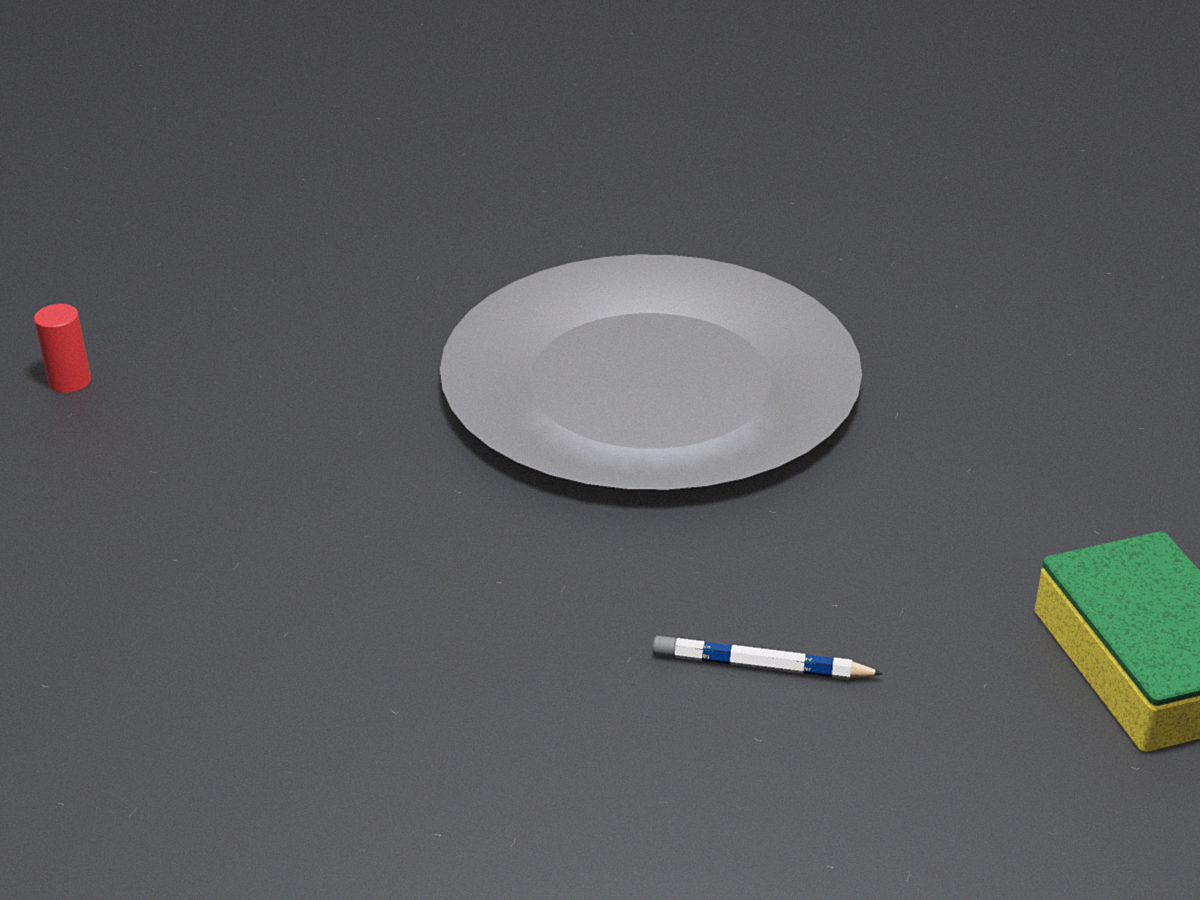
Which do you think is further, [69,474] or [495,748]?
[69,474]

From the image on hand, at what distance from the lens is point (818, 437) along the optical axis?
1103 mm

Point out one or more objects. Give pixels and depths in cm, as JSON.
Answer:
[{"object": "pencil", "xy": [760, 658], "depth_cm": 96.1}, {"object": "cylinder", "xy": [62, 348], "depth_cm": 115.5}]

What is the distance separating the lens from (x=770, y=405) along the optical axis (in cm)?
114.8

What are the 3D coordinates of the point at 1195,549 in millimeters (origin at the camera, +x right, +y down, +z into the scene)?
(334, 56, 1042)

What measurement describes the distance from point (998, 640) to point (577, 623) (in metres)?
0.223

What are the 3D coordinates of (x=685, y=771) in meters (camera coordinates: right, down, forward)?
(0.042, 0.157, 0.908)

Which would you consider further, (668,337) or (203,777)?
(668,337)

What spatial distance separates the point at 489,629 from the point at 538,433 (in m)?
0.166

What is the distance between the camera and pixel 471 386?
1.154m

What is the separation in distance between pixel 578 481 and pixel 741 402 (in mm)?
139

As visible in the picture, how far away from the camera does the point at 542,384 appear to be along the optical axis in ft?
3.843

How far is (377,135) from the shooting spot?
145.9 cm

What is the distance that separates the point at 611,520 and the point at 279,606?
0.639 ft

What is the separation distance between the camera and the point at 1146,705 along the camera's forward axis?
2.955 ft

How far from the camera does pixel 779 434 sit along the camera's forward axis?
43.83 inches

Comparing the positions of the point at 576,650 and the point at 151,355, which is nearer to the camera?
the point at 576,650

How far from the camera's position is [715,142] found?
4.740 ft
